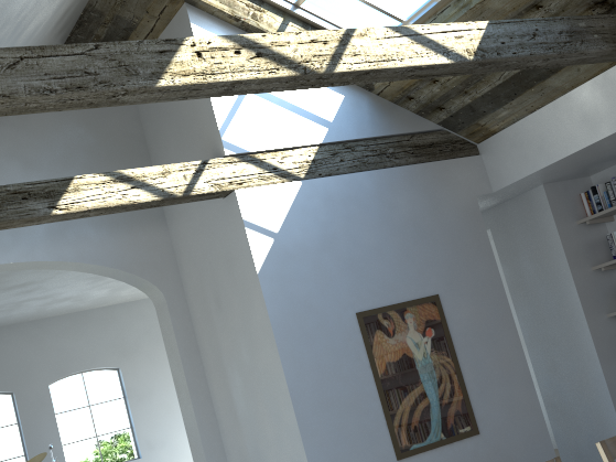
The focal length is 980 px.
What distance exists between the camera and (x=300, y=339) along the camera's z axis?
6585 millimetres

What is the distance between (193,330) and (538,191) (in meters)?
3.03

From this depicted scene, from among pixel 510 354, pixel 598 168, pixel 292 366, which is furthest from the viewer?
pixel 598 168

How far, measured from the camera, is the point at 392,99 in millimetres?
7488

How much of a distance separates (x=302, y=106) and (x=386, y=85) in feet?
2.23

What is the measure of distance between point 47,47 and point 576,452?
229 inches

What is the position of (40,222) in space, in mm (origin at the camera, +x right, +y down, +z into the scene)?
(-1687, -55, 6115)

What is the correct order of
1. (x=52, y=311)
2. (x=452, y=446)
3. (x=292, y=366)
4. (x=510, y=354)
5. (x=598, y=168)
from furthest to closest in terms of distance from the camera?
1. (x=52, y=311)
2. (x=598, y=168)
3. (x=510, y=354)
4. (x=452, y=446)
5. (x=292, y=366)

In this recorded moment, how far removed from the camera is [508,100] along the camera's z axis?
719cm

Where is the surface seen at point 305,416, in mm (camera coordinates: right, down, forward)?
(-15, 1225, 6447)

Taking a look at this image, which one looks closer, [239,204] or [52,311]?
[239,204]

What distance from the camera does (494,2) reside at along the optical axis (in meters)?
6.24

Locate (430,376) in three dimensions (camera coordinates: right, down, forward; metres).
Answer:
(0.87, 1.04, 6.99)

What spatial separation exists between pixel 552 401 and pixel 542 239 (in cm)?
139

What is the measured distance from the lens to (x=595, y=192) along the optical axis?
804 cm

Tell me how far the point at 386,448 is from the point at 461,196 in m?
2.08

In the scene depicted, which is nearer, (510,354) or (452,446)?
(452,446)

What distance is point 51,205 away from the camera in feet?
19.8

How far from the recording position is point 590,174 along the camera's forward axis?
8.22 metres

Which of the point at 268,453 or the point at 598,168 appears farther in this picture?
the point at 598,168

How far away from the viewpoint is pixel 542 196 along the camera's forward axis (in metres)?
8.05

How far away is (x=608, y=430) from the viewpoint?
25.6ft

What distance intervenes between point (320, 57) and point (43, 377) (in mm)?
8427
